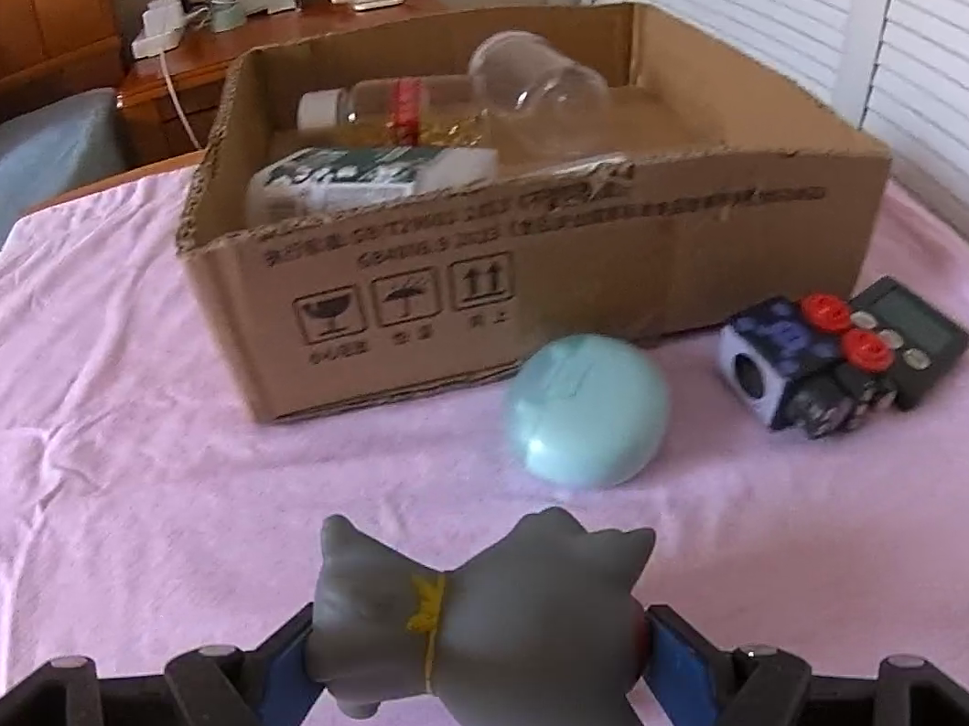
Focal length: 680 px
**Question:** how far is the flat black timer at (910, 340) from the pink cloth at (133, 482) in real life
Use mm. Roughly is fine.
**Answer:** 309 millimeters

**Question:** In the real world, how wide is the smooth pale-teal egg-shaped case at (590, 422) in mm? Roughly is fine.
**Answer:** 51 millimeters

**Question:** Depth of the flat black timer at (910, 340) from the viewer in mm? Roughly is fine.
**Answer:** 242 millimeters

**Question:** Please estimate how far the cardboard box at (554, 272) lies from the smooth pale-teal egg-shaped case at (590, 422). Use mm. Roughly is fine.
**Answer:** 51 millimeters

